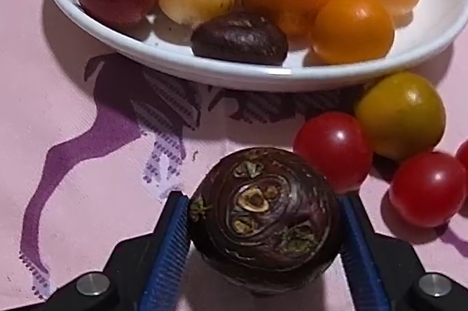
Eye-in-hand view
Could you tell me whether the dark brown fruit located at (266, 225) would fit into a gap 0.7 inches wide? (yes/no) Answer: No.
depth of the dark brown fruit located at (266, 225)
Reply in plain English. Answer: Around 4.1 inches.
In three-dimensional space, how far apart are the yellow-green fruit located at (402, 114) and the dark brown fruit located at (266, 225)? Reply in plain English. Answer: Just about 3.2 inches.
Give the depth of the yellow-green fruit located at (402, 114) relative to the camera. Reply in plain English. Answer: The depth is 6.3 inches.
